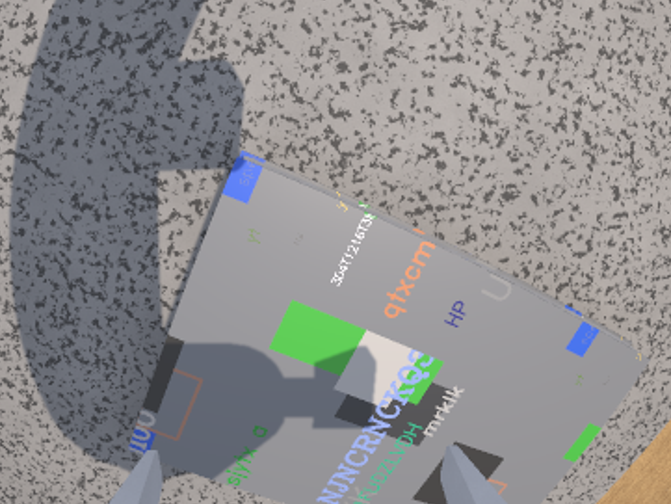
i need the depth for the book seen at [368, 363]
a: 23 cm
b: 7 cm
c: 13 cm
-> a: 23 cm
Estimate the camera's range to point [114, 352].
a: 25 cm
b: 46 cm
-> a: 25 cm
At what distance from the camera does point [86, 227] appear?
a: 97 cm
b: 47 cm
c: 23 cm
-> c: 23 cm
